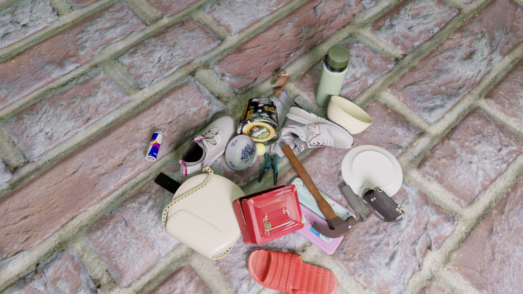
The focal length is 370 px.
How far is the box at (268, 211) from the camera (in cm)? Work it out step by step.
Opposite edges: (238, 224), (300, 206)
True size parallel to the image plane ≈ 16.9 cm
Apparent size = √((300 - 238)² + (224 - 206)²) = 65 px
Depth = focal length × true size / apparent size = 370 × 16.9 / 65 = 96.2 cm
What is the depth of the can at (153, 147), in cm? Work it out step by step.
Opposite edges: (159, 130), (149, 160)
True size parallel to the image plane ≈ 9.8 cm
Apparent size = √((159 - 149)² + (160 - 130)²) = 32 px
Depth = focal length × true size / apparent size = 370 × 9.8 / 32 = 113.3 cm
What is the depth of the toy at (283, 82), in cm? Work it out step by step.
Opposite edges: (288, 74), (274, 95)
True size parallel to the image plane ≈ 8.9 cm
Apparent size = √((288 - 274)² + (95 - 74)²) = 25 px
Depth = focal length × true size / apparent size = 370 × 8.9 / 25 = 131.7 cm
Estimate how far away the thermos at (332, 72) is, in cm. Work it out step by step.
Opposite edges: (339, 44), (326, 107)
True size parallel to the image plane ≈ 20.3 cm
Apparent size = √((339 - 326)² + (107 - 44)²) = 64 px
Depth = focal length × true size / apparent size = 370 × 20.3 / 64 = 117.4 cm
